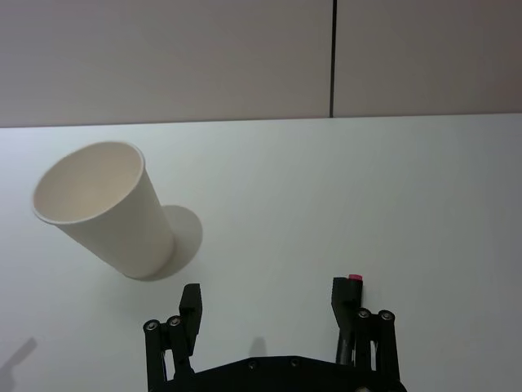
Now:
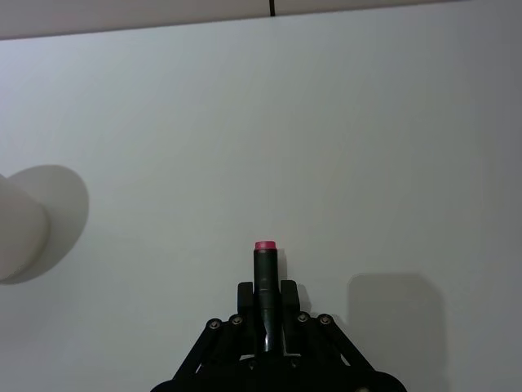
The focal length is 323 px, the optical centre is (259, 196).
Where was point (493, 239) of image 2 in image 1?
[499, 277]
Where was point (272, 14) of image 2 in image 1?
[331, 116]
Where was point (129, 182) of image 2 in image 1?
[231, 220]
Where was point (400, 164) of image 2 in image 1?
[427, 221]
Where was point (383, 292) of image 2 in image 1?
[416, 307]
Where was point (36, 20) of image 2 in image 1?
[170, 112]
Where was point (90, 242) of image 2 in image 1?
[203, 258]
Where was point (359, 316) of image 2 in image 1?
[398, 322]
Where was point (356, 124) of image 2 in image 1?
[393, 192]
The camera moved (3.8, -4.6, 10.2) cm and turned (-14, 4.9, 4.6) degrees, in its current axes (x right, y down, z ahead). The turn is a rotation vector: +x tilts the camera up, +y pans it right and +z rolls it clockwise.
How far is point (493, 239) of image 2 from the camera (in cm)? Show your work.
Match in image 1: (499, 277)
Lens distortion: small
Without the rotation = (499, 277) rotated by (14, -4.9, -4.6) degrees = (456, 177)
Parallax in y = 177 - 239 = -62 px
Pixels from centre = 177 - 196 = -19 px
Depth = (focal length · move down - pixels from centre · move ahead) / parallax = (323 · (-4.6) - (-19) · 10.2) / (-62) = (-1485.8 - (-193.8)) / (-62) = -1292 / (-62) = 20.8 cm
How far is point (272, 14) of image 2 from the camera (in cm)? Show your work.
Match in image 1: (331, 116)
Lens distortion: small
Without the rotation = (331, 116) rotated by (14, -4.9, -4.6) degrees = (298, 22)
Parallax in x = 298 - 272 = 26 px
Pixels from centre = 298 - 259 = 39 px
Depth = (focal length · move right - pixels from centre · move ahead) / parallax = (323 · 3.8 - 39 · 10.2) / 26 = (1227.4 - 397.8) / 26 = 829.6 / 26 = 31.9 cm
